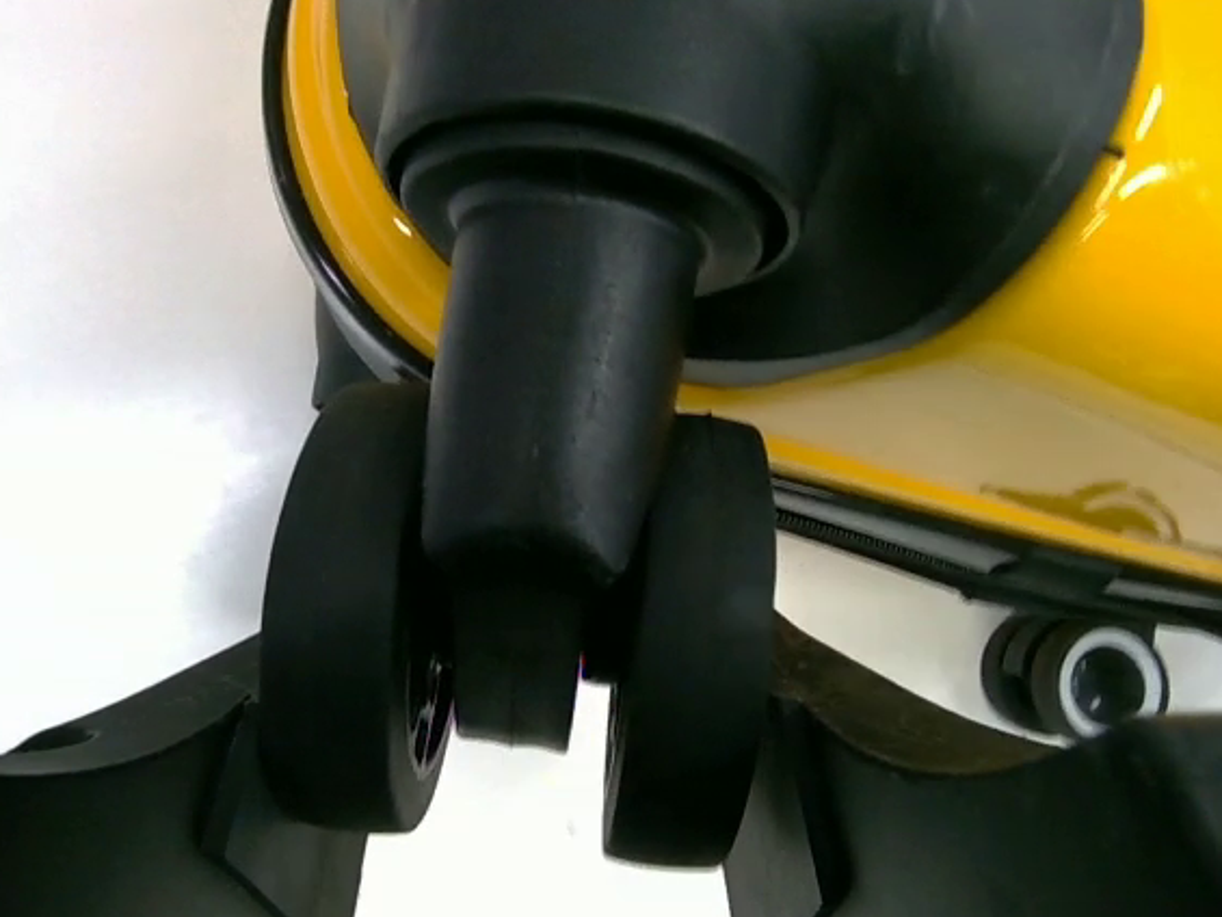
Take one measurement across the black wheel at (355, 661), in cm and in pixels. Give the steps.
Real size ≈ 4.7 cm
Edge pixels: (355, 388), (355, 829)
Apparent size = 829 - 388 = 441 px
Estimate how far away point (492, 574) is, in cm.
8.2
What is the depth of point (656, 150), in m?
0.07
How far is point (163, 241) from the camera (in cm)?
27.3
